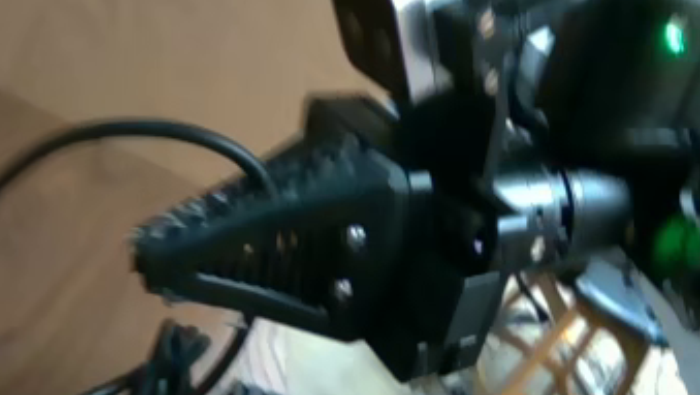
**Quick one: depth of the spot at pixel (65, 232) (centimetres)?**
Its depth is about 65.6 cm.

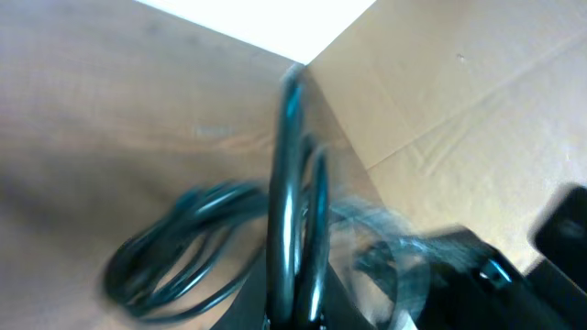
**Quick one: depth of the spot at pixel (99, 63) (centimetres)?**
Its depth is about 42.1 cm.

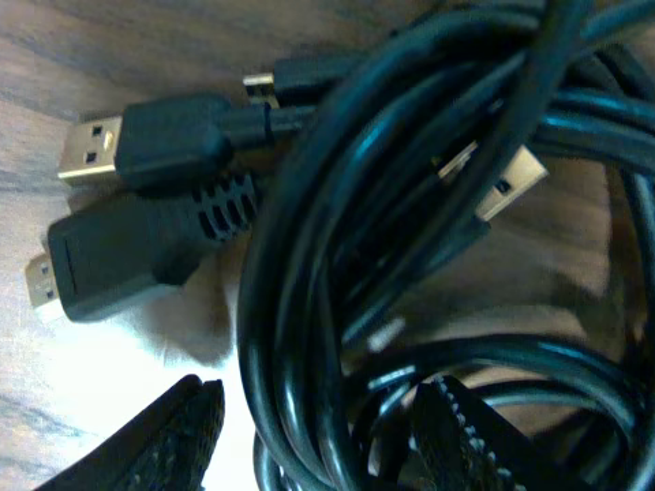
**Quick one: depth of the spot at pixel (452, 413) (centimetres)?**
Its depth is about 8.3 cm.

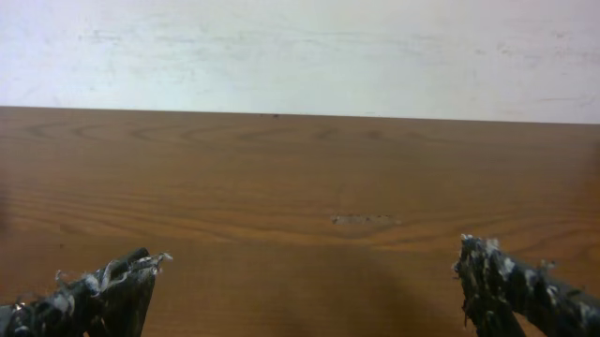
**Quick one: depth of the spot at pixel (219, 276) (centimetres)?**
Its depth is about 28.7 cm.

